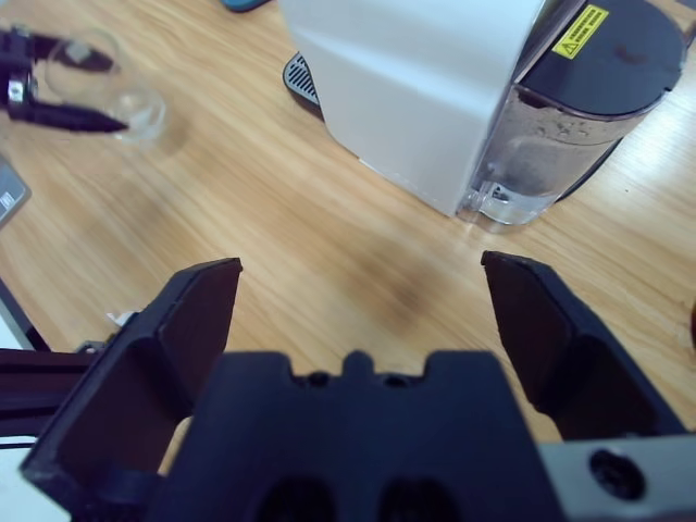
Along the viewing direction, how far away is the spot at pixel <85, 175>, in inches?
16.1 in
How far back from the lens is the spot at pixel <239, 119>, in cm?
40.4 cm
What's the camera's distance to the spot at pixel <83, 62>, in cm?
30.8 cm
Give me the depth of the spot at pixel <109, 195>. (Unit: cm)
39.5 cm
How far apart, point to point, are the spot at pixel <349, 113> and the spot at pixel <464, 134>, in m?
0.128 m
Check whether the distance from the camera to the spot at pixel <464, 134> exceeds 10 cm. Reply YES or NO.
YES
